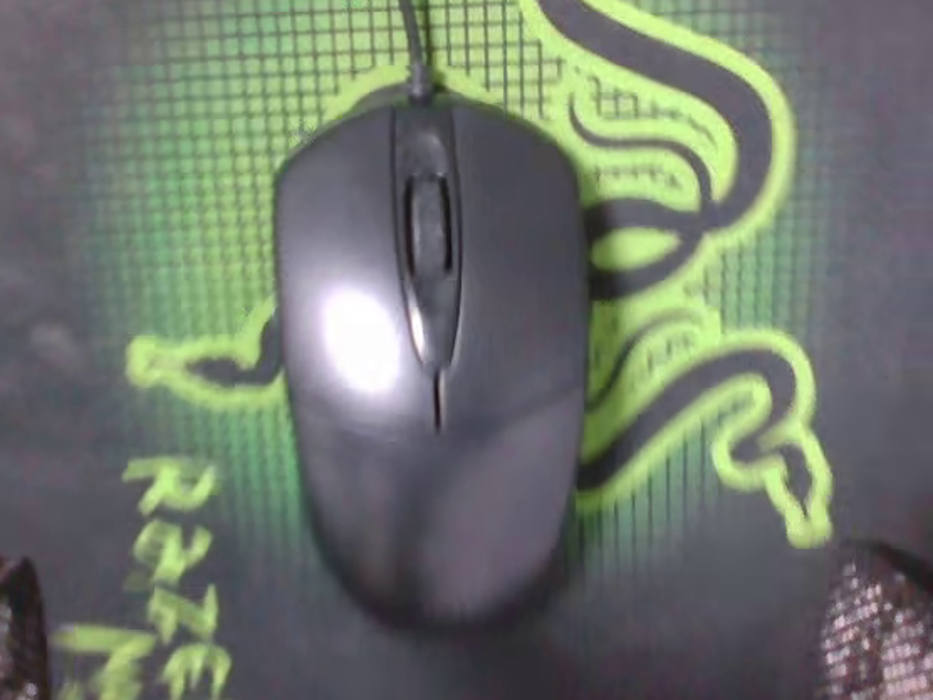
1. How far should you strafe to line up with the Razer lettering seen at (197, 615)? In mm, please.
Something like 45 millimetres left.
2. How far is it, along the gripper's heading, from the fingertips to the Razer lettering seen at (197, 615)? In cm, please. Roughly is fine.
Approx. 9 centimetres.
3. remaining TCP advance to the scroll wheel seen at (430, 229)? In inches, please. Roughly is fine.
3 inches ahead.
